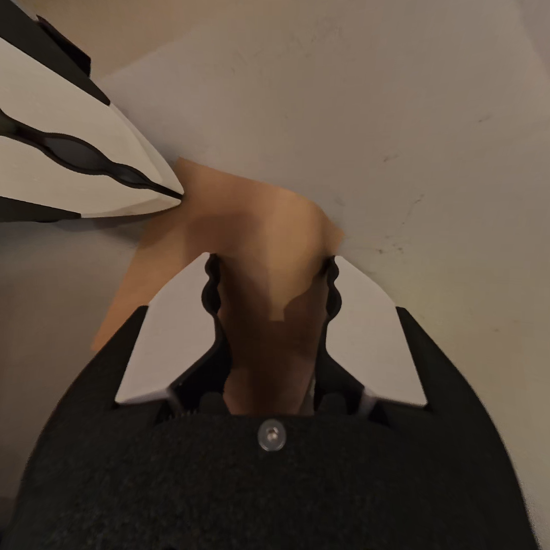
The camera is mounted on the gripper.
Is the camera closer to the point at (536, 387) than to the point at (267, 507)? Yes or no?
no
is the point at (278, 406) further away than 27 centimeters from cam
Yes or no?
no
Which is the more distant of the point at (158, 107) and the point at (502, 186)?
The farther one is the point at (158, 107).
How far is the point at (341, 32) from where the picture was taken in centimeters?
Its depth is about 14.8 centimeters.
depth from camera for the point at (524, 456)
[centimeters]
Estimated at 12.5 centimeters.
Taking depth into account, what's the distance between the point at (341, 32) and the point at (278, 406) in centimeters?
Straight line: 24.3 centimeters.
